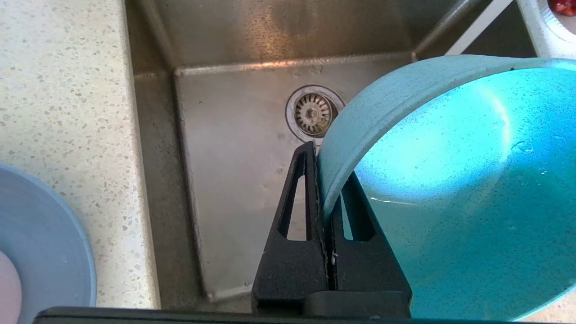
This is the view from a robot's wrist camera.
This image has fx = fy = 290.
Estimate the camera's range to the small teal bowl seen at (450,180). around 151 mm
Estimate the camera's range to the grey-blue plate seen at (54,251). around 210 mm
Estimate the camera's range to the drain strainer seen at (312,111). around 499 mm
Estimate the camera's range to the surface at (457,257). around 148 mm
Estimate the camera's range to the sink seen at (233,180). around 459 mm
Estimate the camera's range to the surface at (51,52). around 244 mm
